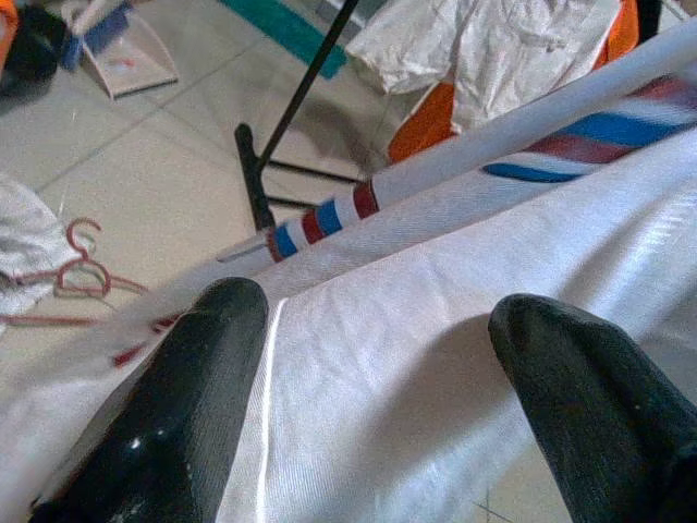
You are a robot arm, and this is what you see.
Q1. So how far away from us is pixel <550, 269> in this picture? Measure in cm.
A1. Somewhere near 11.1 cm.

Q2. Please identify which of pixel <600, 368> and pixel <346, 478> is nearest the camera.
A2. I'd say pixel <600, 368>.

Q3. How far would I have to move to get from pixel <595, 256> to pixel <679, 287> in a straight line? Measure in cm.
A3. About 1.9 cm apart.

Q4. Is pixel <595, 256> in excess of 27 cm from the lens?
A4. no

Q5. Find which of pixel <267, 497> and pixel <131, 117> lies farther from the camera.
A5. It's pixel <131, 117>.

Q6. Depth to pixel <679, 287>, please. Measure in cm.
A6. It's 10.2 cm away.

Q7. Straight-line distance, pixel <600, 368> to pixel <267, 497>? Measure in cm.
A7. About 7.2 cm, straight-line.

